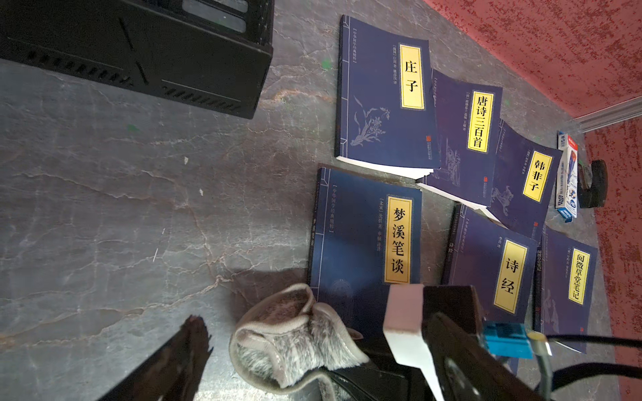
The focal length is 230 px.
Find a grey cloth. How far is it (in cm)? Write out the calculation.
Position in the image: (292, 333)
Opposite edges: (231, 362), (341, 319)
Span in pixels = √((341 − 231)² + (362 − 319)²) = 118 px
True span ≈ 8.9 cm
Depth = focal length × true span ÷ span in pixels = 230 × 8.9 ÷ 118 = 17.3 cm
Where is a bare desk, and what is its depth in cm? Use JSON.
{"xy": [121, 208], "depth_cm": 17.4}
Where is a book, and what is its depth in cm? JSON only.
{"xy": [365, 243], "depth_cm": 25.4}
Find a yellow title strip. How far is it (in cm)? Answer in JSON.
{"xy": [399, 239], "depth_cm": 27.3}
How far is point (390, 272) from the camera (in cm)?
26.1
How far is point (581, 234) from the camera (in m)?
0.509
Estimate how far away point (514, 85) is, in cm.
47.9
